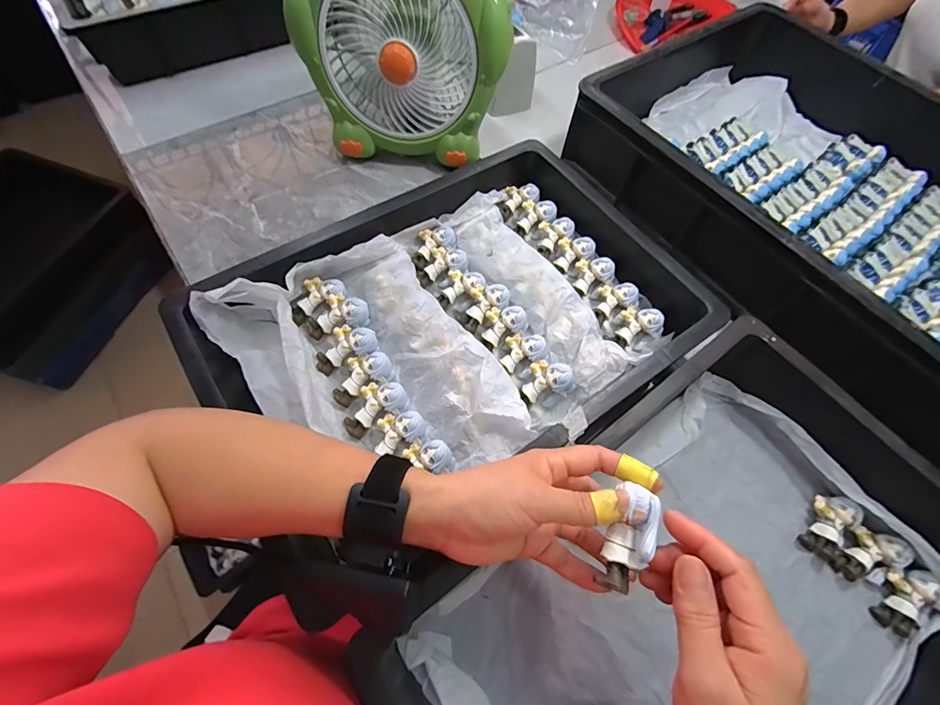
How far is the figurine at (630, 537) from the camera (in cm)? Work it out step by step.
Edges: (643, 486), (616, 592)
True size: about 6.5 cm
Size in pixels = sqrt((643 - 616)^2 + (592 - 486)^2) = 109 px
Focal length: about 400 px
Distance = focal length * true size / size in pixels = 400 * 6.5 / 109 = 23.9 cm
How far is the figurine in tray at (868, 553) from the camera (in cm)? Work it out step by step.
Edges: (834, 557), (915, 557)
True size: about 7.3 cm
Size in pixels = 915 - 834 = 81 px
Distance = focal length * true size / size in pixels = 400 * 7.3 / 81 = 36.0 cm
